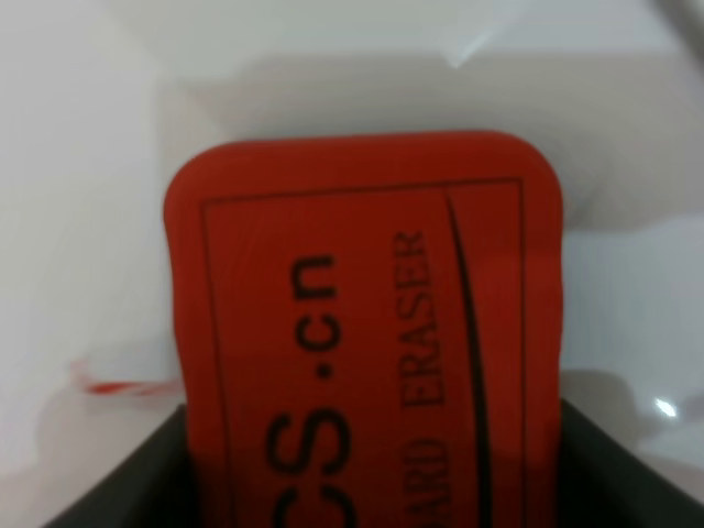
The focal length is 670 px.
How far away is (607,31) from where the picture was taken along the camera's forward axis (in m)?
0.114

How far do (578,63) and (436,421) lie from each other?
0.065 metres

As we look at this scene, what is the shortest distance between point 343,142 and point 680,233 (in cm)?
7.0

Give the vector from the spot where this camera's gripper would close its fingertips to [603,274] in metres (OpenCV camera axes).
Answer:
(0.044, -0.028, 0.005)

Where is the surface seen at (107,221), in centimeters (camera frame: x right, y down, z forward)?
(-4.4, -0.8, 11.9)

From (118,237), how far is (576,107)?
3.28 inches

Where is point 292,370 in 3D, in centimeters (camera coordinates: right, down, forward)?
(-0.9, 1.5, 9.3)

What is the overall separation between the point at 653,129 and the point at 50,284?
111 millimetres

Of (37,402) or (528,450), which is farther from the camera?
(37,402)

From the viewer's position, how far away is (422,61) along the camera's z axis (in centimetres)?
11.4

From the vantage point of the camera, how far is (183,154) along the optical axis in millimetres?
116

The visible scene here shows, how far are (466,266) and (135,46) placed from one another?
0.066 meters

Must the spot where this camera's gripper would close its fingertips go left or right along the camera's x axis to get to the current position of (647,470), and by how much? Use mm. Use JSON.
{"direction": "right", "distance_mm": 36}

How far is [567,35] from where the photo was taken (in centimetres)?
11.3

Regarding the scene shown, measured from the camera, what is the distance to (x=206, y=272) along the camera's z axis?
0.296 feet

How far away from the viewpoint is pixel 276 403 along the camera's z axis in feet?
0.307

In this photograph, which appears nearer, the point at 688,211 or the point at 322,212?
the point at 322,212

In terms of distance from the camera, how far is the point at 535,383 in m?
0.096

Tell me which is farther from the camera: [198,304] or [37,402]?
[37,402]

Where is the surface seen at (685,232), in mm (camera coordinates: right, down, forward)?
(61, -6, 124)

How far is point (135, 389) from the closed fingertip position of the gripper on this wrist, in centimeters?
4.5

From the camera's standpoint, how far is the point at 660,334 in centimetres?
12.9

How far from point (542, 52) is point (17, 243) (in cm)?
9.7

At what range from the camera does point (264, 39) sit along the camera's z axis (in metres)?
0.112
